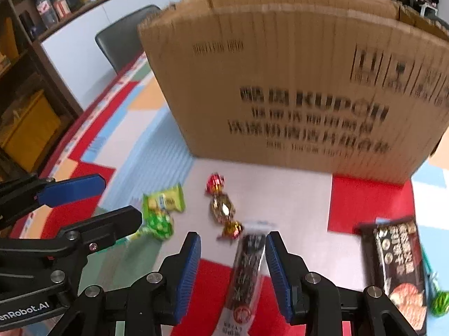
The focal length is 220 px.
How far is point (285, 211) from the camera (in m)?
0.182
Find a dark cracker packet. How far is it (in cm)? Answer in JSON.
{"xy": [391, 245], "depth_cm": 13.0}
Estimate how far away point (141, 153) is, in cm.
25.3
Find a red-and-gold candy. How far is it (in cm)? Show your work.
Pixel: (222, 209)
Opposite edges: (213, 173), (232, 239)
Size in pixels = √((232 - 213)² + (239 - 173)²) = 69 px
True size ≈ 6.0 cm
Depth = focal length × true size / size in pixels = 220 × 6.0 / 69 = 19.1 cm
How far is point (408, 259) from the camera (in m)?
0.120
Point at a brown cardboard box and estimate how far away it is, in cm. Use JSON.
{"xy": [292, 76], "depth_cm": 11.4}
